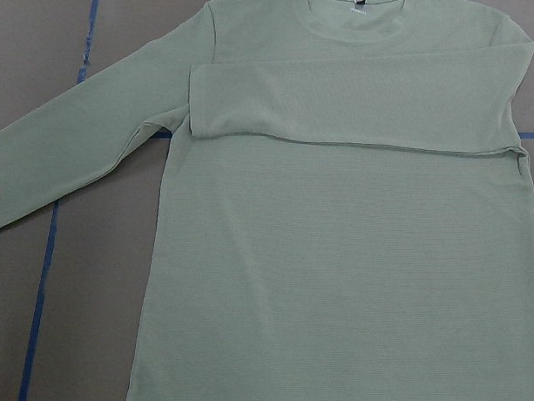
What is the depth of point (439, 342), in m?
0.79
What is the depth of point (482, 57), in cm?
93.7
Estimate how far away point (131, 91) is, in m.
0.92
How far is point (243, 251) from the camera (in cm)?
82.8
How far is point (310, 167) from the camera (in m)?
0.88
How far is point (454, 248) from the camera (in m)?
0.84
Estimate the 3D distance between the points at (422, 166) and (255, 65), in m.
0.30
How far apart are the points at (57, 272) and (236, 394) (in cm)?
29.8
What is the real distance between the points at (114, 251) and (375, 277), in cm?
35.7
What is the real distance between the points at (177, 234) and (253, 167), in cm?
14.2
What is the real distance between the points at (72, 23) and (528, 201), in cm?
75.8
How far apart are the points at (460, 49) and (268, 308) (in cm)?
49.1
